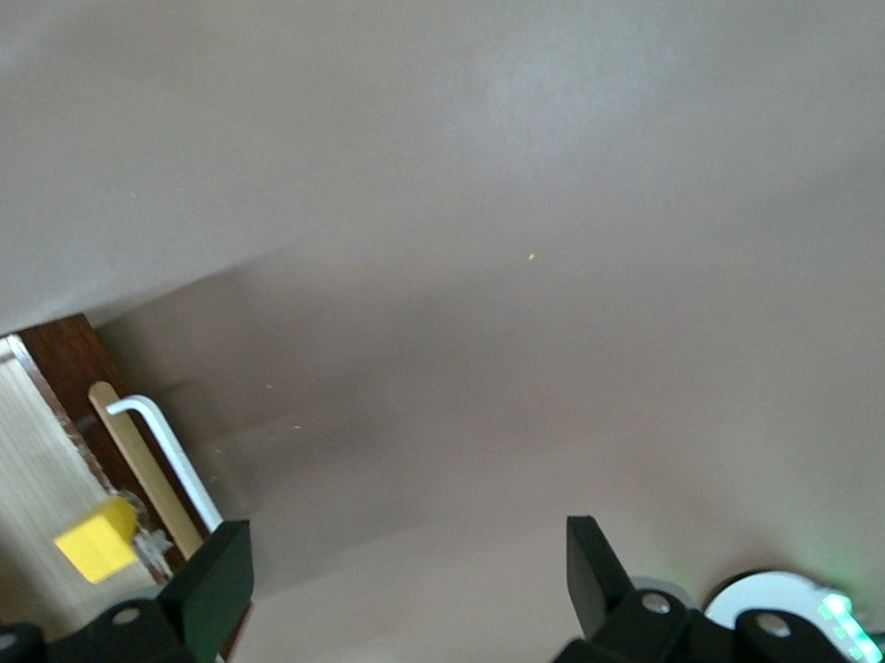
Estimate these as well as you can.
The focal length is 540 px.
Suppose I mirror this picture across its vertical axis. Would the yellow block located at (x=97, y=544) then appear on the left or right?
Right.
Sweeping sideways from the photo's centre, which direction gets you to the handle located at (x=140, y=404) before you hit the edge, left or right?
Left.
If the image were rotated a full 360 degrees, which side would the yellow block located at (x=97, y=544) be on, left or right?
Left.
